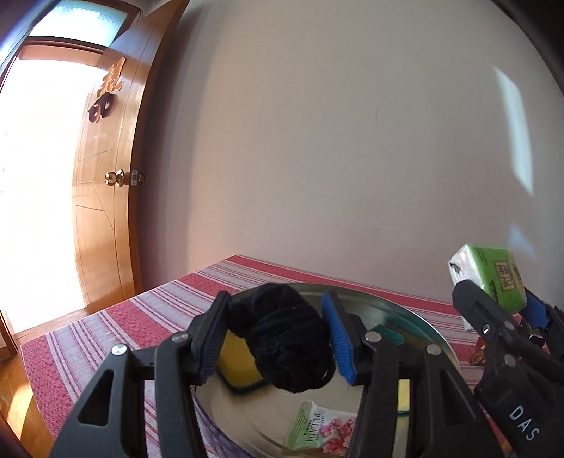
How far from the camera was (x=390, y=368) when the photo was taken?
5.6 cm

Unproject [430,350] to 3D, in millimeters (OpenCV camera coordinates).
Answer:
(63, 45, 63)

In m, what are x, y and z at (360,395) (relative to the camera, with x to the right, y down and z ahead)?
(0.088, 0.163, 0.171)

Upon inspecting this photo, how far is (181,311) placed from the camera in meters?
0.30

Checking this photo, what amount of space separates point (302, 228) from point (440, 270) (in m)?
0.37

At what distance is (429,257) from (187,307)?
51.9cm

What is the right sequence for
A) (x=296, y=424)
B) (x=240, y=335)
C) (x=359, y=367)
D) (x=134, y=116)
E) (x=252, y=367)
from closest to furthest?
(x=359, y=367)
(x=240, y=335)
(x=296, y=424)
(x=252, y=367)
(x=134, y=116)

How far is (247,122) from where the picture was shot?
538 millimetres

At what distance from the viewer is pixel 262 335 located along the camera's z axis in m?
0.10

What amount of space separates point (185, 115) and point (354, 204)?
2.066ft

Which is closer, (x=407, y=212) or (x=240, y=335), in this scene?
(x=240, y=335)

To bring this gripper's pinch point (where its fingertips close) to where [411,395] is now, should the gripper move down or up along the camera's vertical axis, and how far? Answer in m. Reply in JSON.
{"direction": "down", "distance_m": 0.026}

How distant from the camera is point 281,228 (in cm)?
55.7

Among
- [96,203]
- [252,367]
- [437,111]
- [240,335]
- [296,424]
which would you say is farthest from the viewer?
[96,203]

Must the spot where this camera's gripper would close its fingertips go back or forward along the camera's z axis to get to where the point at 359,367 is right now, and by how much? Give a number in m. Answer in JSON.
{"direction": "back", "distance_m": 0.067}

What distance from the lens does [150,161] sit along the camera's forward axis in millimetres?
717

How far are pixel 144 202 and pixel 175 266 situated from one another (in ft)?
0.96

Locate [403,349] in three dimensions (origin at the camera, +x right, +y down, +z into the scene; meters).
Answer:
(0.052, 0.045, 0.070)

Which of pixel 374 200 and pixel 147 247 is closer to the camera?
pixel 374 200

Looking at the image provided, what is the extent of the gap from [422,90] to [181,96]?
2.573ft

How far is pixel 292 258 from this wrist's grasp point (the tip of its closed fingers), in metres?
0.43

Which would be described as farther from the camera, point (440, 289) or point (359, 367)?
point (440, 289)

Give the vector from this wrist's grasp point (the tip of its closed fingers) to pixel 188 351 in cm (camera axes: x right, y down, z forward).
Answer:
(-3.3, 0.8, -6.0)

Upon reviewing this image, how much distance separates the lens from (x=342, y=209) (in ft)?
1.60

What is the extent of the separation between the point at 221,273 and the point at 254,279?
0.08 meters

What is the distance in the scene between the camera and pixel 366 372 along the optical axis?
61 millimetres

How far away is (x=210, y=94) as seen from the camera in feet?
1.86
